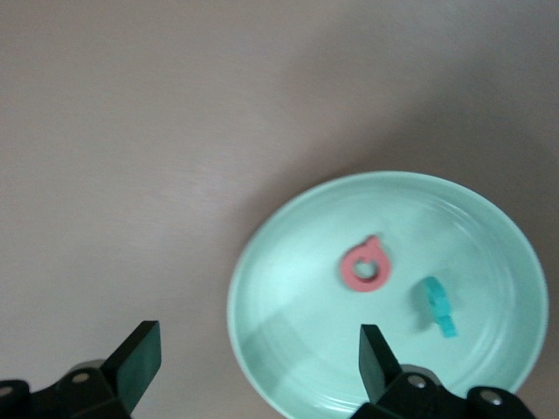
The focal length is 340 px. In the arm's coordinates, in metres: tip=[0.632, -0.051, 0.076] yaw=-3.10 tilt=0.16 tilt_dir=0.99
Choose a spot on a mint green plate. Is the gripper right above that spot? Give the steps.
Mint green plate: at (295, 318)
Going straight down, the gripper lands at: (277, 279)
Gap right in the image ≈ 0.013 m
Gap up in the image ≈ -0.032 m
Image right, in the arm's axes = (cos(yaw), sin(yaw)) = (cos(-3.10), sin(-3.10)) = (-0.999, -0.042)
Image up, in the arm's axes = (-sin(yaw), cos(yaw)) = (0.042, -0.999)
Move = gap right · image right + gap up · image up = 0.013 · (-0.999, -0.042) + (-0.032) · (0.042, -0.999) = (-0.014, 0.031) m
Goal = tip + move = (0.632, -0.051) + (-0.014, 0.031) = (0.618, -0.020) m
Distance to move = √((-0.014)² + 0.031²) = 0.034 m
Lined up (within 0.02 m)? 0.034 ≥ 0.02, so no
